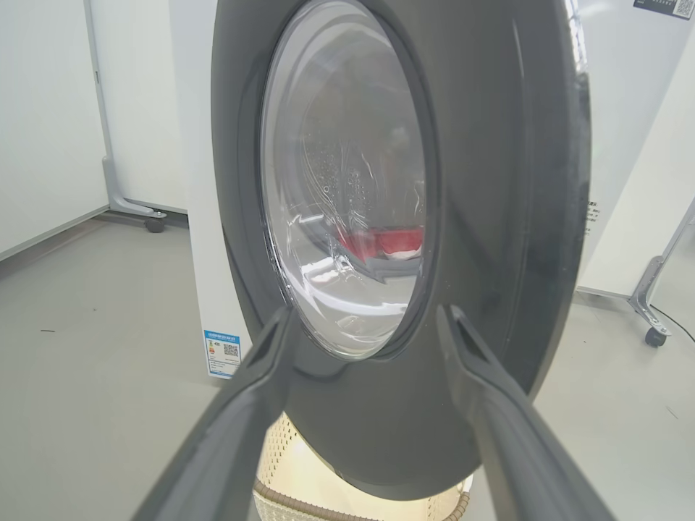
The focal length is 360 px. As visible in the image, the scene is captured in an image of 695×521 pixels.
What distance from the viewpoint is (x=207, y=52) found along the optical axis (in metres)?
0.384

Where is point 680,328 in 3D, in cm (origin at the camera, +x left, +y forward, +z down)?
(-100.7, 100.5, 20.8)

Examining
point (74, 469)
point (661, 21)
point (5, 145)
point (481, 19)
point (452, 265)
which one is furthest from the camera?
point (5, 145)

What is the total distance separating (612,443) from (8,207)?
136.1cm

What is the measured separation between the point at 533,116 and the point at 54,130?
1.091 m

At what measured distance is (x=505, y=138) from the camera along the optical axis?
4.13 inches

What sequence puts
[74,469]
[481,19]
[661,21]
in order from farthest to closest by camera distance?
[74,469] → [661,21] → [481,19]

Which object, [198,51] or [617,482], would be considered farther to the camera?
[617,482]

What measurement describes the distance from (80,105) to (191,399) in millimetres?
799

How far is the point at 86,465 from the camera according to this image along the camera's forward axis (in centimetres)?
49.3

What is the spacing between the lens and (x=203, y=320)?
0.571 m

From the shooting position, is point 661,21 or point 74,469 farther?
point 74,469

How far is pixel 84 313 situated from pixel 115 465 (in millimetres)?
380

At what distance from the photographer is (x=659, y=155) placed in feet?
2.753

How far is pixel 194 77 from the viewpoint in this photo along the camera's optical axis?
0.400m

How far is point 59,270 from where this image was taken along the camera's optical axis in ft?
2.857

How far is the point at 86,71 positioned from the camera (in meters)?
0.878

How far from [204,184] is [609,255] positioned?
107.6 centimetres

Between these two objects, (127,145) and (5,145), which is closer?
(5,145)

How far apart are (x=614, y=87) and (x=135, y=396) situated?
78.7 cm

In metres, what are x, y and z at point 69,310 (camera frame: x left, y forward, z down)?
(0.582, 0.754, 0.105)

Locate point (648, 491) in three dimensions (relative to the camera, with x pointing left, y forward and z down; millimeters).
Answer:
(-498, 551, 385)

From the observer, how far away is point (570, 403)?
27.70 inches
